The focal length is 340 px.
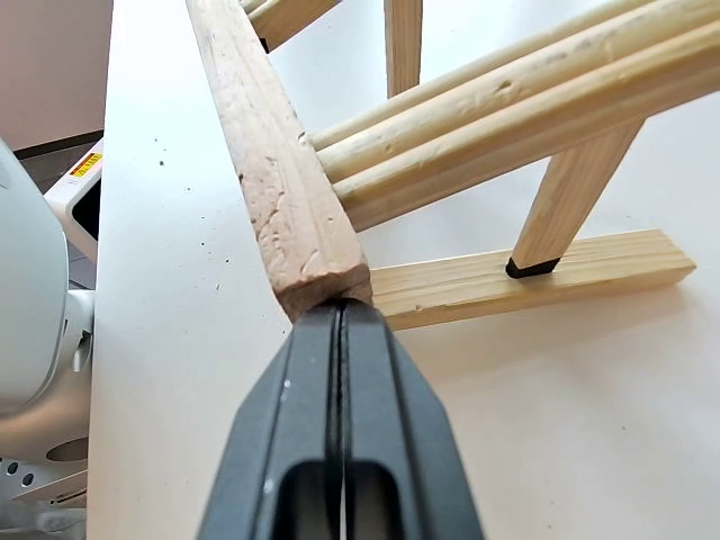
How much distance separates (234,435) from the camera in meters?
0.062

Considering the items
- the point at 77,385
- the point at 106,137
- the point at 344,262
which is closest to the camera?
the point at 344,262

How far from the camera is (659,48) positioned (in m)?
0.092

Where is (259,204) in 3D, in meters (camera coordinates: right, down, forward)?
(-0.026, -0.024, 0.097)

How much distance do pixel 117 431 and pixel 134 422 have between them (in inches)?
0.41

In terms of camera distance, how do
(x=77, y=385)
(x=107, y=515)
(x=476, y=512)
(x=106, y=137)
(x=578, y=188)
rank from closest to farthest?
(x=476, y=512) < (x=578, y=188) < (x=107, y=515) < (x=77, y=385) < (x=106, y=137)

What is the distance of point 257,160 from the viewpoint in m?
0.104

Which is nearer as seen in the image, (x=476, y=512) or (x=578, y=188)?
(x=476, y=512)

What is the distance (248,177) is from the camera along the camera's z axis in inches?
4.05

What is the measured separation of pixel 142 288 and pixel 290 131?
202 millimetres

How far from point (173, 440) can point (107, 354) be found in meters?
0.080

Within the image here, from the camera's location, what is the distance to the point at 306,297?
0.090m

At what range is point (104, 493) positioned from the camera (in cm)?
18.4

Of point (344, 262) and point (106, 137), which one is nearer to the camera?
point (344, 262)

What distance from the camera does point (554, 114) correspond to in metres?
0.087

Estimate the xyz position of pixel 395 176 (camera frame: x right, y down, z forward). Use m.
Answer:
(0.013, -0.031, 0.094)

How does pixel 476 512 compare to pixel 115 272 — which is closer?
pixel 476 512

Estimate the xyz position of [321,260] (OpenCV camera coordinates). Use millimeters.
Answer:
(-7, -7, 86)

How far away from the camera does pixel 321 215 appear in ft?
0.296

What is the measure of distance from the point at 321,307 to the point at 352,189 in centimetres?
3.6

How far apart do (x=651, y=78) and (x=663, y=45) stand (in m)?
0.011

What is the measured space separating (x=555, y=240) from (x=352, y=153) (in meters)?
0.110

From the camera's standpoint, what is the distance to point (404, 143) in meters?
0.095
